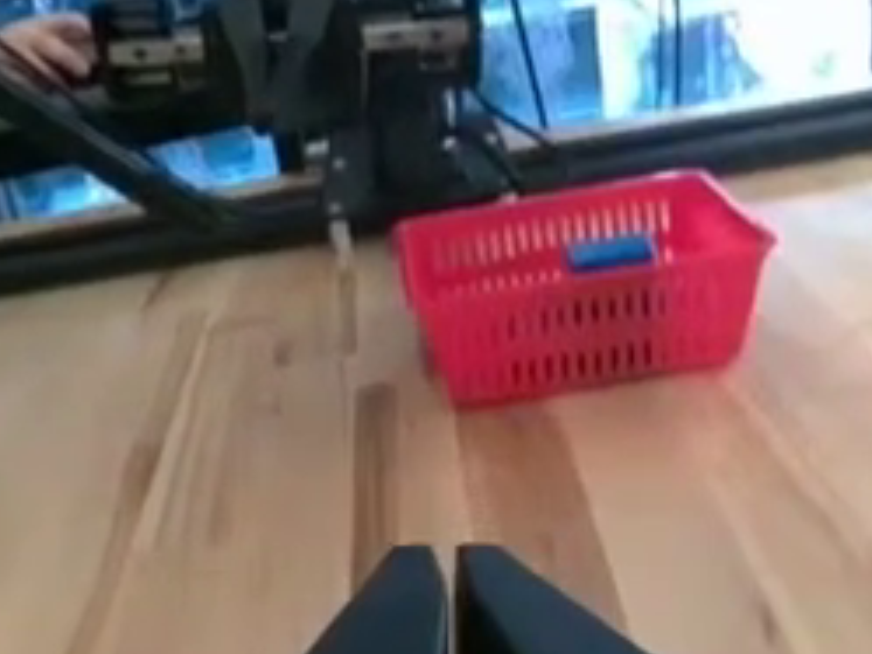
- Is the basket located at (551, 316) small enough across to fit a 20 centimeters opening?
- Yes
